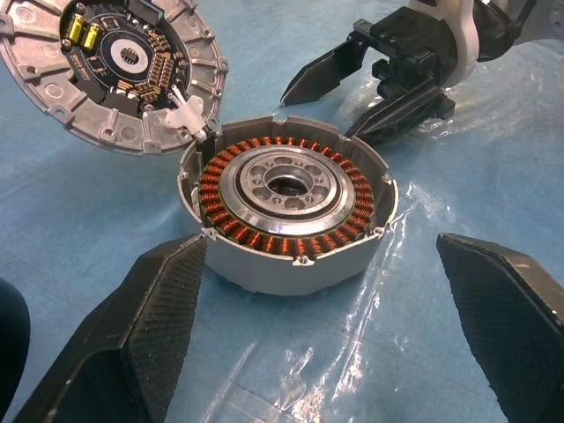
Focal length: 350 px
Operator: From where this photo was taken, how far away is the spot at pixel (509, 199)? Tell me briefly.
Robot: Roughly 20.5 centimeters from the viewpoint.
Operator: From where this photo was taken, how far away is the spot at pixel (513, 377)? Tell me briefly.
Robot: Roughly 6.9 centimeters from the viewpoint.
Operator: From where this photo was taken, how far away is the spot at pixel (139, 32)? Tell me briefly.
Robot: Roughly 15.6 centimeters from the viewpoint.
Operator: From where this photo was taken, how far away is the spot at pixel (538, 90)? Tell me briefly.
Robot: Roughly 32.4 centimeters from the viewpoint.
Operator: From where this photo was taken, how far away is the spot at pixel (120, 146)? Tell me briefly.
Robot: Roughly 13.8 centimeters from the viewpoint.
